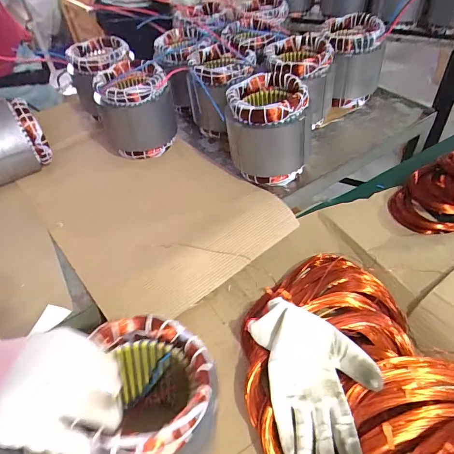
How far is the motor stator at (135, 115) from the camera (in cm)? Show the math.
Endpoints: (135, 60), (135, 159)
Physical size: about 21.4 cm
Size in the image = 159 - 60 = 99 px
Focal length: about 360 px
Depth = focal length * physical size / size in the image = 360 * 21.4 / 99 = 77.8 cm
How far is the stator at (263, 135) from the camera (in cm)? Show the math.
Endpoints: (268, 72), (268, 186)
Physical size: about 21.8 cm
Size in the image = 186 - 72 = 114 px
Depth = focal length * physical size / size in the image = 360 * 21.8 / 114 = 68.8 cm
